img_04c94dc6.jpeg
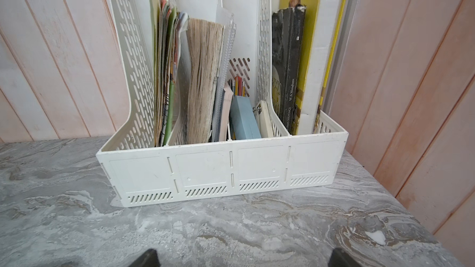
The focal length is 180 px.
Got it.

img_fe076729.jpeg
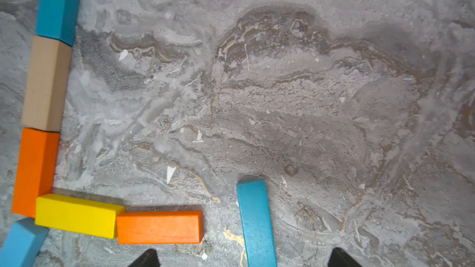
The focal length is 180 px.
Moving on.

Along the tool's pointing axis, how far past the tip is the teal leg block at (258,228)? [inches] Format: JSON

{"value_in": 2.7}

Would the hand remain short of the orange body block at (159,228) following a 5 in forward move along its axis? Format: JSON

{"value": false}

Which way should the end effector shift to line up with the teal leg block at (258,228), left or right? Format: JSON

{"value": "right"}

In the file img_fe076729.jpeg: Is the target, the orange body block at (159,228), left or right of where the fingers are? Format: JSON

{"value": "left"}

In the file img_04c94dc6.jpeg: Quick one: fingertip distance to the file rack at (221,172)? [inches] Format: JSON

{"value_in": 6.2}

